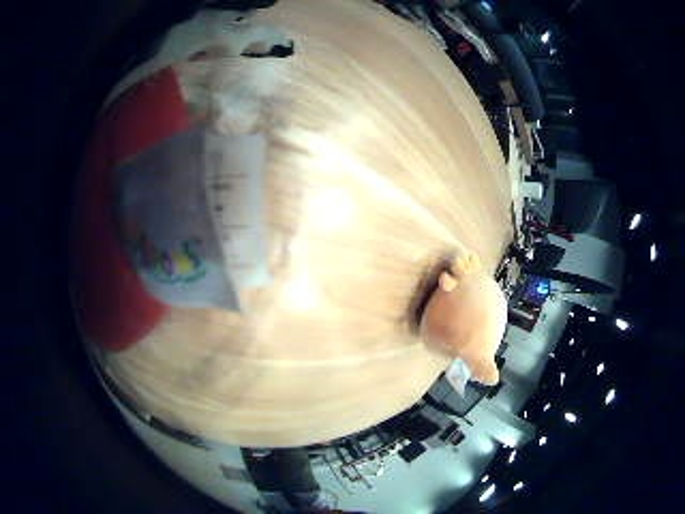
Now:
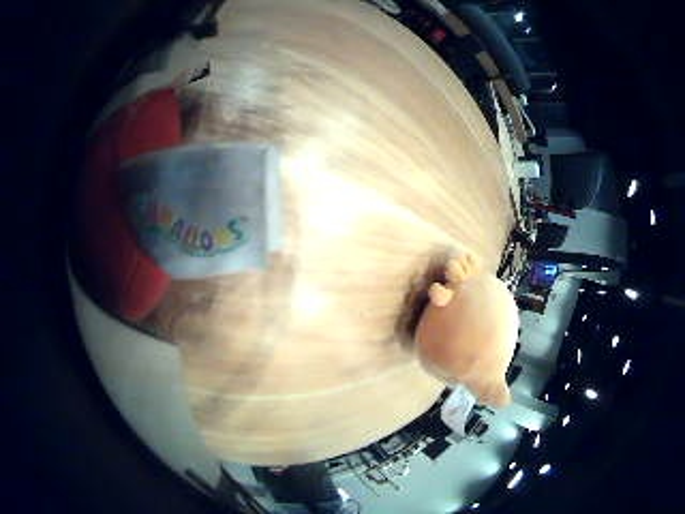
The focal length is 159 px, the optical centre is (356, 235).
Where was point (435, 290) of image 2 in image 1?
[443, 277]
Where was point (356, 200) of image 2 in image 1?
[396, 198]
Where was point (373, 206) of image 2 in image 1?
[406, 205]
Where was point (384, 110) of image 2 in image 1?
[421, 129]
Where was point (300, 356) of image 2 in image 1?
[333, 322]
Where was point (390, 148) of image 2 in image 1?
[422, 161]
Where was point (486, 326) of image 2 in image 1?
[482, 309]
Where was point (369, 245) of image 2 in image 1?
[399, 234]
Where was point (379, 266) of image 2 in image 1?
[404, 252]
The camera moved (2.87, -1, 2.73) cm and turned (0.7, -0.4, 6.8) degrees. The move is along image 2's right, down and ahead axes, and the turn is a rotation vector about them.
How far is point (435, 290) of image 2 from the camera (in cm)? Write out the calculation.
Match in image 1: (443, 277)
Lens distortion: too large to triangulate
Depth by eye ≈ 11.3 cm
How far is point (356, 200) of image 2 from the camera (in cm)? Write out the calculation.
Match in image 1: (396, 198)
Lens distortion: small
With the camera's turn undone = (396, 198) rotated by (-0.7, 0.4, -6.8) degrees = (393, 195)
Parallax in x = 393 - 356 = 37 px
Pixels from centre = 393 - 356 = 37 px
Depth = (focal length * move right - pixels from centre * move ahead) / parallax = (159 * 2.87 - 37 * 2.73) / 37 = (456.33 - 101.01) / 37 = 355.32 / 37 = 9.6 cm
